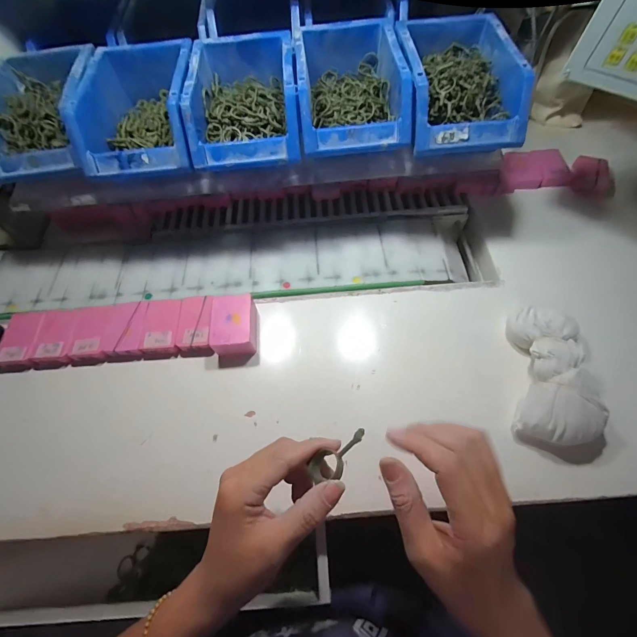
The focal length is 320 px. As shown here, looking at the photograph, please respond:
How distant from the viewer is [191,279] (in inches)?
17.76

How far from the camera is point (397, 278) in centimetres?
43.5

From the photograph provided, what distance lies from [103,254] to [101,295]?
0.08 m

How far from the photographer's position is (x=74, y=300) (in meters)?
0.45

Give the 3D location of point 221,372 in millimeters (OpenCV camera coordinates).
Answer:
(-120, 66, 394)

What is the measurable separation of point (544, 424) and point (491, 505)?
0.17 metres

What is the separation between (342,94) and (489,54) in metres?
0.19

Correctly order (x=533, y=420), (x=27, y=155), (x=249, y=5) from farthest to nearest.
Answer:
(x=249, y=5) > (x=27, y=155) > (x=533, y=420)

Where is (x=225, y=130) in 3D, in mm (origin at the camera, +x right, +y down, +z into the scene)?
(-109, -219, 372)

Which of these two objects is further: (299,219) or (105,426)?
(299,219)

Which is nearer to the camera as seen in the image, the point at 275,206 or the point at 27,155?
the point at 27,155

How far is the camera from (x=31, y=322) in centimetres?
41.7

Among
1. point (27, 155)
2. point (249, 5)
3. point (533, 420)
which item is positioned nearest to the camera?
point (533, 420)

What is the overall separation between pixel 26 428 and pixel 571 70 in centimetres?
73.0

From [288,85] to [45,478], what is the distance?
19.86 inches

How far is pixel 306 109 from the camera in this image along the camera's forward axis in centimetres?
34.7

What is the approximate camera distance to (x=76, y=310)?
43.1cm

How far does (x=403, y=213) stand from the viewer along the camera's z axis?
1.642ft

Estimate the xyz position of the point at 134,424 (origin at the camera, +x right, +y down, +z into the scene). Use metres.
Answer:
(-0.213, 0.122, 0.369)

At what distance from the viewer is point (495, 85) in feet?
1.24

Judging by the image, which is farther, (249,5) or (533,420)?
(249,5)

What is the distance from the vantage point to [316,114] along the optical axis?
1.273 feet

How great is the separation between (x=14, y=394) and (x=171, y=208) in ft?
1.09
